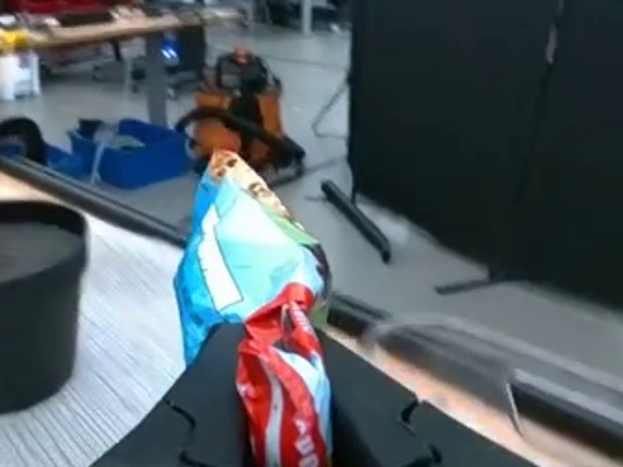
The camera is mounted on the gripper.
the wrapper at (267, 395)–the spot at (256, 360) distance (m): 0.005
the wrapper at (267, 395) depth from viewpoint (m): 0.077
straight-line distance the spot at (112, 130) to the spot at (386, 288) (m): 1.769
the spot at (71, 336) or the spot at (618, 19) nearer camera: spot at (71, 336)
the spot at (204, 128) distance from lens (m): 3.140
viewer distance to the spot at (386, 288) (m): 2.340
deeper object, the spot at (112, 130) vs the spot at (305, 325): spot at (112, 130)
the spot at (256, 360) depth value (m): 0.079
